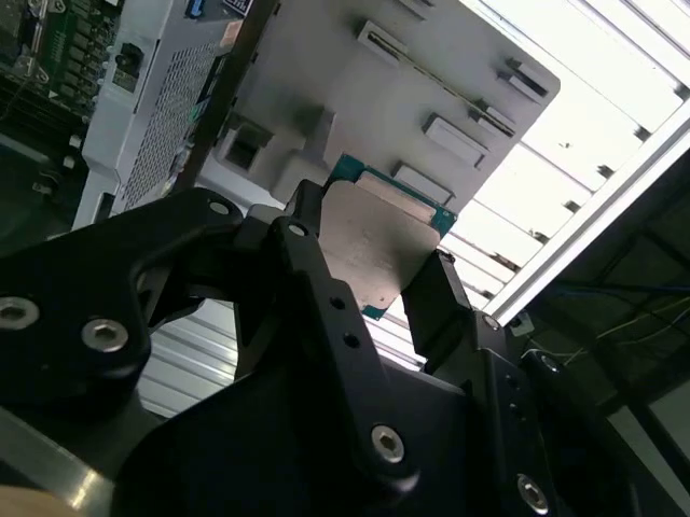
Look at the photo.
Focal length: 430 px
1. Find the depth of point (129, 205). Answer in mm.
271 millimetres
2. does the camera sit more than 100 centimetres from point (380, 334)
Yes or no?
no
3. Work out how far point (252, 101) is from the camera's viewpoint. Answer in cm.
34.9 centimetres
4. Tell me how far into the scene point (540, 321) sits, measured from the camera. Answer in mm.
1463 millimetres
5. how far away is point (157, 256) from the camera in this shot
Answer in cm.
8.2 centimetres
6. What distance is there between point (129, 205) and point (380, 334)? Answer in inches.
11.8 inches
